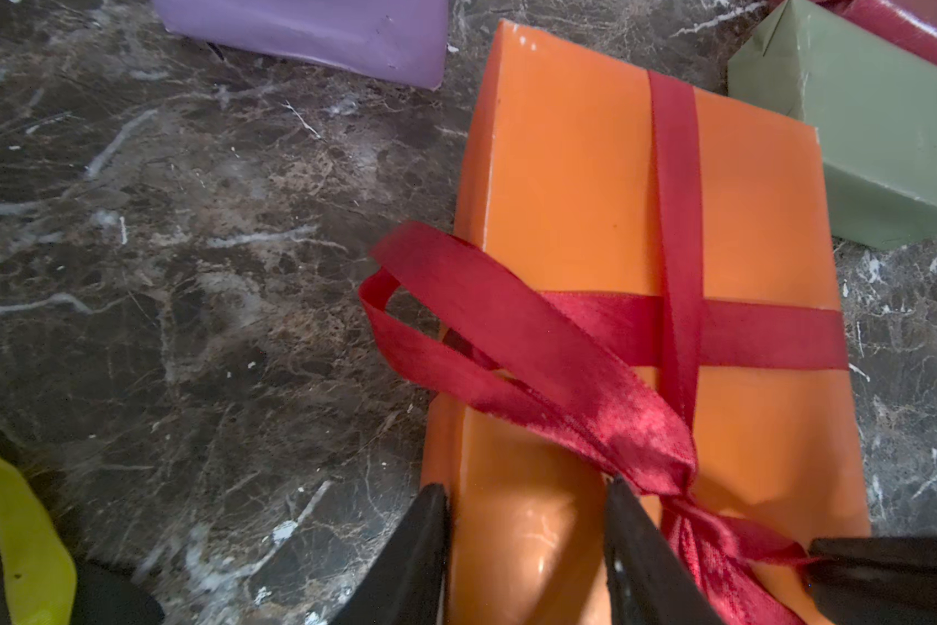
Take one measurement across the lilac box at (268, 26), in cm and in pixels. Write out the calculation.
Actual size ≈ 13.9 cm
Endpoints: (166, 26), (447, 26)
Size in pixels = 447 - 166 = 281 px
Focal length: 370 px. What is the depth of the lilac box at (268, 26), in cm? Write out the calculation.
Depth = focal length * actual size / size in pixels = 370 * 13.9 / 281 = 18.3 cm
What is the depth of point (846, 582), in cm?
9.3
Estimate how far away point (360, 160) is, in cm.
20.8
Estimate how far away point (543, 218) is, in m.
0.11
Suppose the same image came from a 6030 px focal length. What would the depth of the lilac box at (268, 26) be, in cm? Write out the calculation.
Depth = focal length * actual size / size in pixels = 6030 * 13.9 / 281 = 298.3 cm
